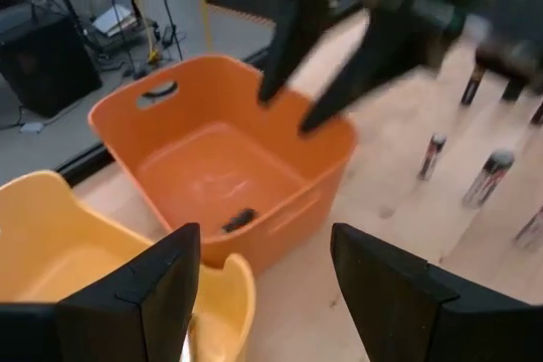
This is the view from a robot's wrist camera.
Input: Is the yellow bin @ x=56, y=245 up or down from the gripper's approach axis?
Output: down
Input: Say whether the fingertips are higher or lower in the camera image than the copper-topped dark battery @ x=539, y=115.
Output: lower
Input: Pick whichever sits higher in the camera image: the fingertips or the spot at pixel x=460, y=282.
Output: the fingertips
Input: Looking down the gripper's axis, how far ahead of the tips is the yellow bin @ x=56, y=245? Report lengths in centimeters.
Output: approx. 13.0 cm
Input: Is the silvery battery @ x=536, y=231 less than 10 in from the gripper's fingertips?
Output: yes
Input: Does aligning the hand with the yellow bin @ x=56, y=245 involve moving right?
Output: no
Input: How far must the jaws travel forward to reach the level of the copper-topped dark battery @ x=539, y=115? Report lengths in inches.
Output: approx. 8.2 in
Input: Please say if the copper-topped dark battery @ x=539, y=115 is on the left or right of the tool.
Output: right
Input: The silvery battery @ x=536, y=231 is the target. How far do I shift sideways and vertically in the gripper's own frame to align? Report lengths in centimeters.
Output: right: 18.4 cm and down: 4.5 cm
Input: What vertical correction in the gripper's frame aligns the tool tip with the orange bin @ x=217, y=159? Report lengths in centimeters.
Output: down: 3.4 cm
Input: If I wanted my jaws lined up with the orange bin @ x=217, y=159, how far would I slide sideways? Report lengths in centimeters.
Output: left: 3.3 cm
